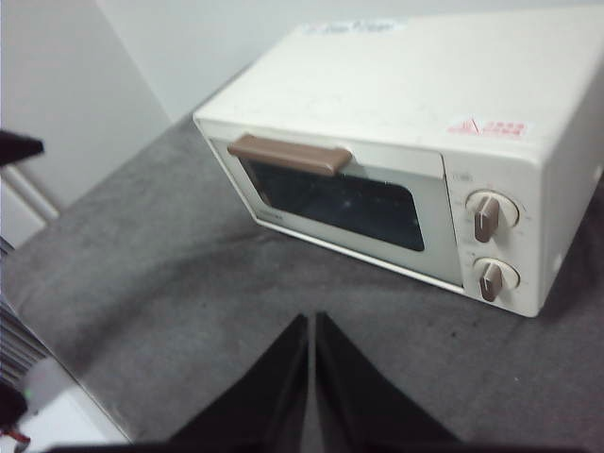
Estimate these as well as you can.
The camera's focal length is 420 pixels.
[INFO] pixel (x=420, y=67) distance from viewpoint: 377mm.
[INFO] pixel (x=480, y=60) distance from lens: 353mm.
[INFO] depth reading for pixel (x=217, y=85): 1306mm.
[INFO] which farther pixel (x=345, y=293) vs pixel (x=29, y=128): Pixel (x=29, y=128).
